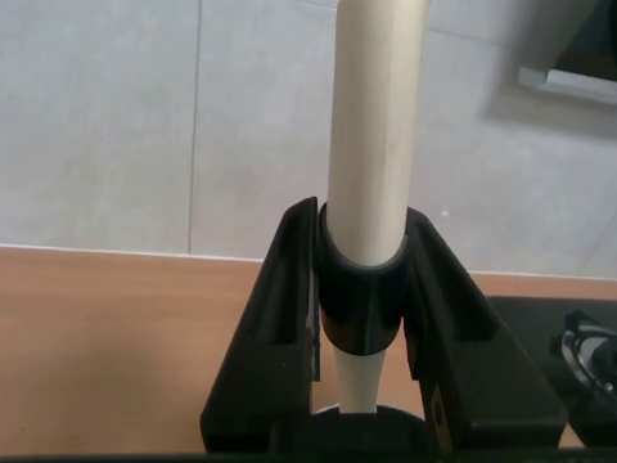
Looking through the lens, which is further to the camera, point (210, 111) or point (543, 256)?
point (543, 256)

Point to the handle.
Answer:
(373,129)

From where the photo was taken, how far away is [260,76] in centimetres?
59.1

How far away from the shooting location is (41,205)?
2.116 feet

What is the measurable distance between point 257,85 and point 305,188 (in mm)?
180

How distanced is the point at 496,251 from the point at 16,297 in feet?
2.65

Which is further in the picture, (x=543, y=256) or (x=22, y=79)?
(x=543, y=256)

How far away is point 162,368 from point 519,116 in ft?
2.04

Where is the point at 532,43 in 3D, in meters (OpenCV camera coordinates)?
(0.316, -0.265, 0.567)

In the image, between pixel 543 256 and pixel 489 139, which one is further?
pixel 543 256

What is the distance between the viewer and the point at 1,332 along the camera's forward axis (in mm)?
489

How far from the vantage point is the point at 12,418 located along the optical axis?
410 mm

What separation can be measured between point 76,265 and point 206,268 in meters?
0.18

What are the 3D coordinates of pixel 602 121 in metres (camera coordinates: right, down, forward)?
(0.483, -0.181, 0.654)

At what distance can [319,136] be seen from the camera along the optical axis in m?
0.65

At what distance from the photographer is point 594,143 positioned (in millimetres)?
666

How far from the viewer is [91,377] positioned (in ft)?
1.52

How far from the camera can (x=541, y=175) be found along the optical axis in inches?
27.73
